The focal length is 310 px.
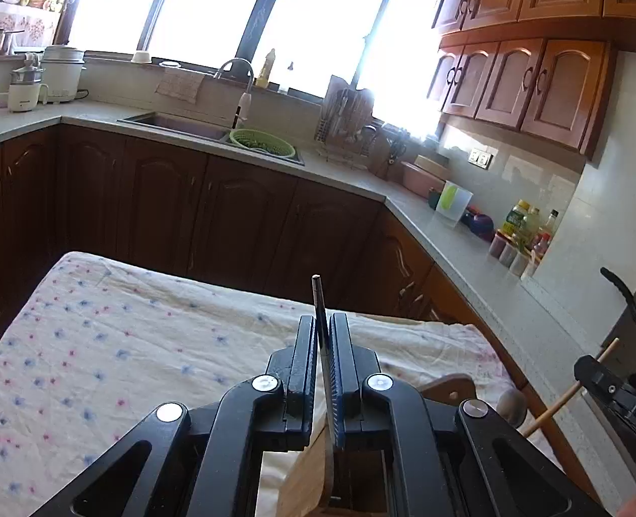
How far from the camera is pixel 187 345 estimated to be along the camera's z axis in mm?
340

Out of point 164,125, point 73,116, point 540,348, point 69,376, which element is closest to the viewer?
point 69,376

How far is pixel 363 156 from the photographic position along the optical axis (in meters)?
1.524

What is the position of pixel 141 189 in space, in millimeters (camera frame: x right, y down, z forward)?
(-694, -265, 1062)

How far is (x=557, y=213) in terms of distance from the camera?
0.913 m

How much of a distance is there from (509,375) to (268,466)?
1.623ft

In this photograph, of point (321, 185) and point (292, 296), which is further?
point (292, 296)

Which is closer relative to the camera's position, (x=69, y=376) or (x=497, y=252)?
(x=69, y=376)

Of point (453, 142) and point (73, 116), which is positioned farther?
point (453, 142)

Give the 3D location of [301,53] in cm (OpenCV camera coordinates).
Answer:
(-9.4, -117.4, 150.5)

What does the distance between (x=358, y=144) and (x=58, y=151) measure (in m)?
1.413

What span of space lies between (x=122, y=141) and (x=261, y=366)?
106.9 cm

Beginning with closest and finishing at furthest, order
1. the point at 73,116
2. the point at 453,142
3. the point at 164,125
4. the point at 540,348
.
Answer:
the point at 540,348, the point at 73,116, the point at 164,125, the point at 453,142

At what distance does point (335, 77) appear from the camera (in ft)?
4.611

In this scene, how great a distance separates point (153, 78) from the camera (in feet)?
4.235

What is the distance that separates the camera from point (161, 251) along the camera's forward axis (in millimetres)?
1204

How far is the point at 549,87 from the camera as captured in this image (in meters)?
0.728

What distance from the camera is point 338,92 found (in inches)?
52.66

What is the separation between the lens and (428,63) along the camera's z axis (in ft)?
5.062

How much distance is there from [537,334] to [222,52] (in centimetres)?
193.0

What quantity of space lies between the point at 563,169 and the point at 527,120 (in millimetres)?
290

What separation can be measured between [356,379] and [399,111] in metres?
1.973

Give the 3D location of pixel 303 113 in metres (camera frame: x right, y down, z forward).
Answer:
(-0.075, -0.761, 1.509)
